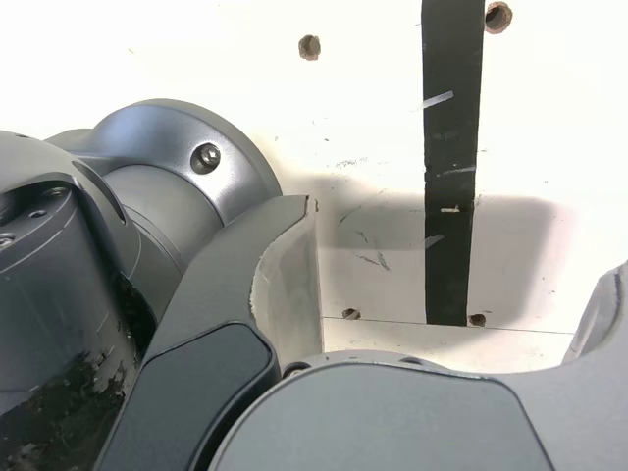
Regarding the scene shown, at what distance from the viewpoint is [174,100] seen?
0.556 ft

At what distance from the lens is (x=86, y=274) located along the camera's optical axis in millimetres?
99

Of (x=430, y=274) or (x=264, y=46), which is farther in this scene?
(x=430, y=274)

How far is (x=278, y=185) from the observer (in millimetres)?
179

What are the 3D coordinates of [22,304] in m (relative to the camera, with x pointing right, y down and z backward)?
(-0.065, 0.015, -0.085)

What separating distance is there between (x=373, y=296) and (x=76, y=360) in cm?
14.1

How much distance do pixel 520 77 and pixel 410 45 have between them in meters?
0.04

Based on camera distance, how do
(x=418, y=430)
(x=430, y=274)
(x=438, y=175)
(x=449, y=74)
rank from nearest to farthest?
(x=418, y=430) < (x=449, y=74) < (x=438, y=175) < (x=430, y=274)

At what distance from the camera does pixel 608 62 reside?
0.412ft

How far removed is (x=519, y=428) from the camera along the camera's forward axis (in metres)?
0.05

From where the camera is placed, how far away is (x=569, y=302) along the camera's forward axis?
17.8cm

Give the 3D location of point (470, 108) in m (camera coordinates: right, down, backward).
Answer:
(0.060, -0.048, -0.143)

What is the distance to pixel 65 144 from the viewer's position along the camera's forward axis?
7.08 inches

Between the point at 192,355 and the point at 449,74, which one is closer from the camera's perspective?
the point at 192,355

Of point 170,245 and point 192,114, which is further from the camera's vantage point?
point 192,114

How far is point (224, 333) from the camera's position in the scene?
2.85 inches

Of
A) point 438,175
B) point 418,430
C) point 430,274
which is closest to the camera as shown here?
point 418,430

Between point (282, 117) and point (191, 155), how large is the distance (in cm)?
4.2

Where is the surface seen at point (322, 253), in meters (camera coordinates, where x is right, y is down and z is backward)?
(0.006, 0.009, -0.197)

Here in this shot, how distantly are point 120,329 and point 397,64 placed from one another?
5.14 inches

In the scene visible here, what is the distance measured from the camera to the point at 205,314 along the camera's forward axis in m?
0.08

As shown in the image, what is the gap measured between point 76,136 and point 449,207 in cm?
17.8
